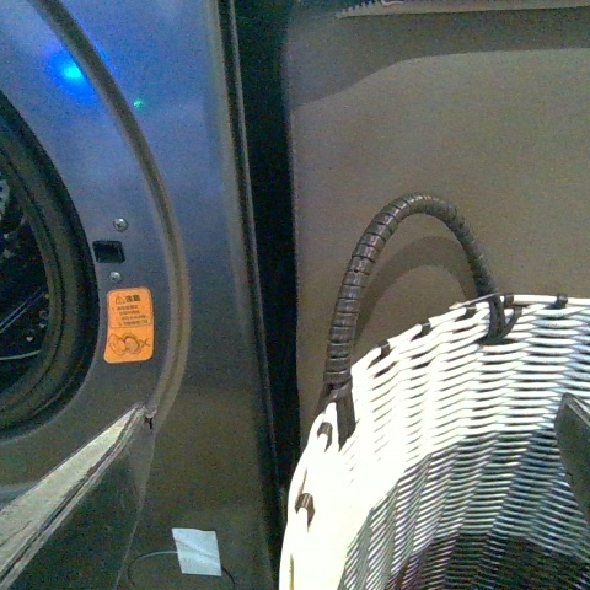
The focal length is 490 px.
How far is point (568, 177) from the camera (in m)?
0.281
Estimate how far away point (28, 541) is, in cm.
6.4
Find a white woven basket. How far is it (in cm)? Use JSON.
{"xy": [450, 430], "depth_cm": 34.8}
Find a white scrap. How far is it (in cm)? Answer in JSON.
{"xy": [198, 551], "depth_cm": 44.7}
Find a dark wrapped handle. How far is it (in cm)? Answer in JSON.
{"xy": [363, 256], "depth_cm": 23.0}
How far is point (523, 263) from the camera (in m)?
0.309
